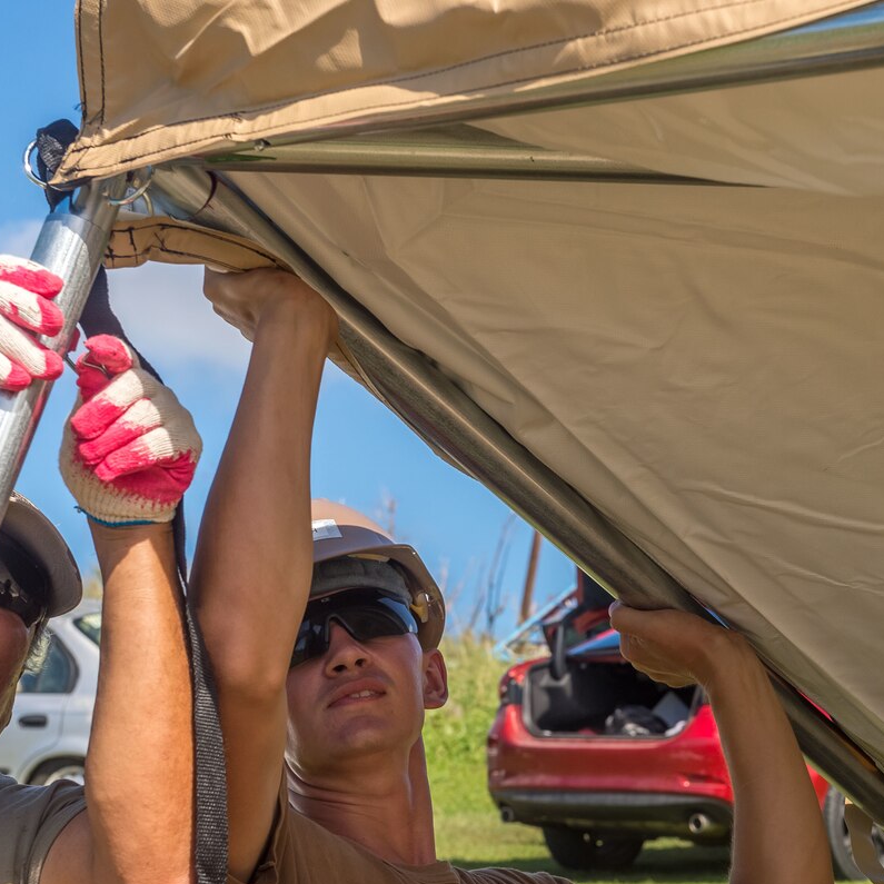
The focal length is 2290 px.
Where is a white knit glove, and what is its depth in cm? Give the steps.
Position in the image: (127, 440)
Edge pixels: (106, 335), (141, 523)
Apparent size = sqrt((141 - 106)**2 + (523 - 335)**2) = 191 px
Real size ~ 17.4 cm
Depth = focal length * real size / apparent size = 2290 * 17.4 / 191 = 208.6 cm
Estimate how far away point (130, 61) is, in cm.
195.5
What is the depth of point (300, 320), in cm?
220.3
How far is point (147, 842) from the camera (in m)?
2.093
